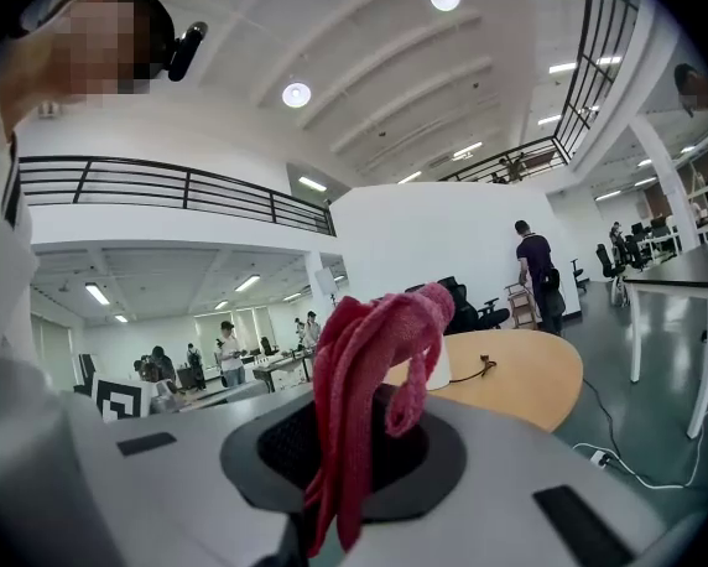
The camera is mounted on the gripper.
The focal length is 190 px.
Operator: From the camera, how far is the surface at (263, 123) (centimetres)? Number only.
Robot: 355
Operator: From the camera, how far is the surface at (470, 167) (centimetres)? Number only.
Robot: 409
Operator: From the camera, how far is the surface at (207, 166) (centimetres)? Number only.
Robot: 245
